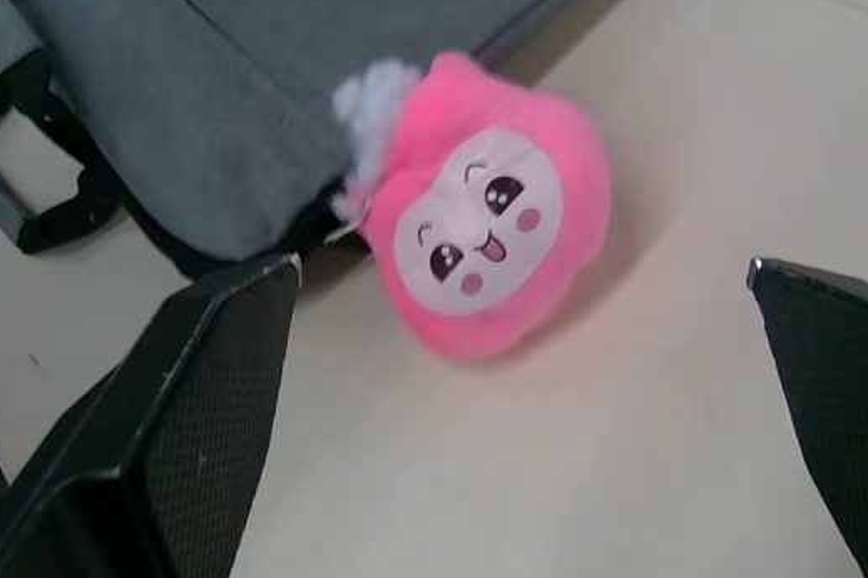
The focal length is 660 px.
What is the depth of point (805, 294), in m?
0.088
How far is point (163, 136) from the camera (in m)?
0.258
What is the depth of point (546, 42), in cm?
28.5
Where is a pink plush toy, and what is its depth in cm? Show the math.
Pixel: (479, 196)
Endpoints: (374, 248), (585, 117)
Size in pixels = sqrt((585 - 374)**2 + (248 - 117)**2) = 248 px
Actual size ~ 8.1 cm
Depth = focal length * actual size / size in pixels = 660 * 8.1 / 248 = 21.6 cm
